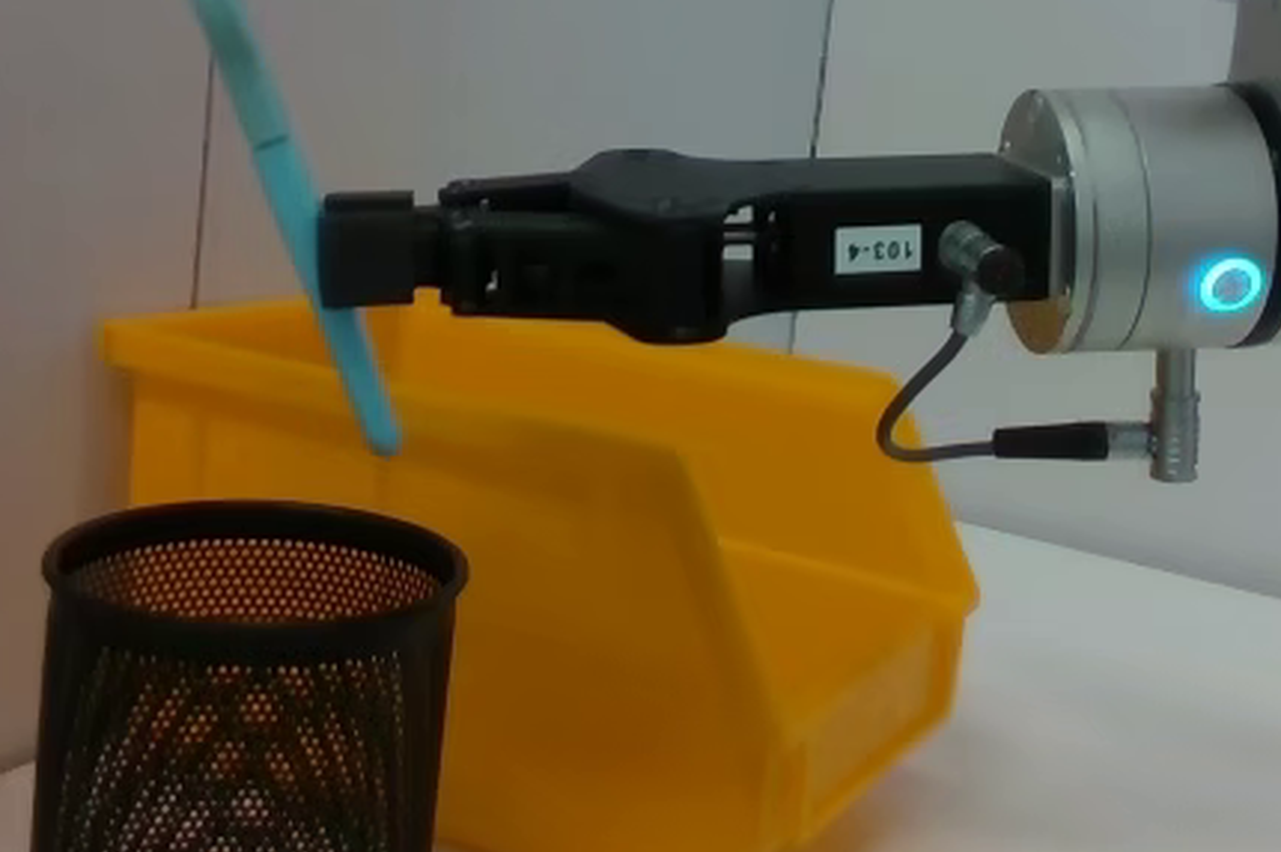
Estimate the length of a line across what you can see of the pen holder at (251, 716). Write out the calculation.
Real span ≈ 7.6 cm
Edges: (41, 710), (446, 730)
Span in the image = sqrt((446 - 41)^2 + (730 - 710)^2) = 405 px
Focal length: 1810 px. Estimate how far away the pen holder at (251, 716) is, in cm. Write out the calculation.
Distance from the camera = focal length * real span / span in the image = 1810 * 7.6 / 405 = 34.0 cm
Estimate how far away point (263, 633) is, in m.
0.327
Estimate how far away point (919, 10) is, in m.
0.879
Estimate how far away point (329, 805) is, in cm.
34.2
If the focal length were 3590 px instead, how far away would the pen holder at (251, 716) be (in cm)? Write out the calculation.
Distance from the camera = focal length * real span / span in the image = 3590 * 7.6 / 405 = 67.4 cm
